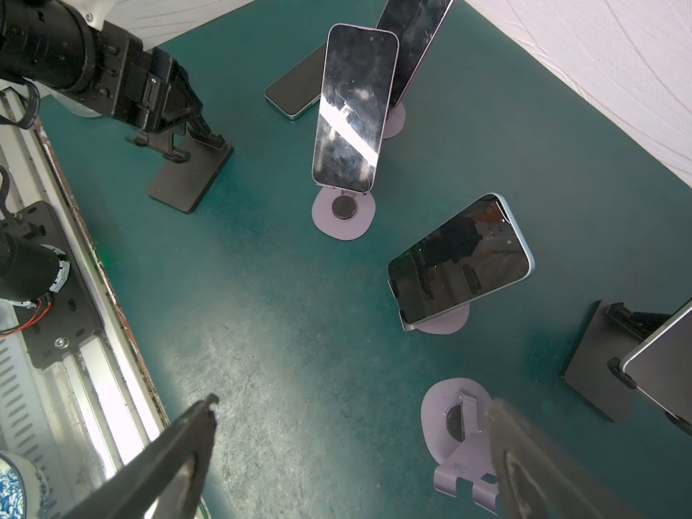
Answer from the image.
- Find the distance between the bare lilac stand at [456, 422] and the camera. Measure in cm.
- 30.9 cm
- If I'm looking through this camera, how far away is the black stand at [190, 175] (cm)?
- 40.5 cm
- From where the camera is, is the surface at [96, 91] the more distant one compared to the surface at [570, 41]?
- no
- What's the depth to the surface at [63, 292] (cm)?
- 34.9 cm
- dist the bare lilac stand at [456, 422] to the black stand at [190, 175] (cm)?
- 43.7 cm
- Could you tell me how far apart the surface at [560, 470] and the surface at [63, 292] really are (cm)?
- 47.3 cm
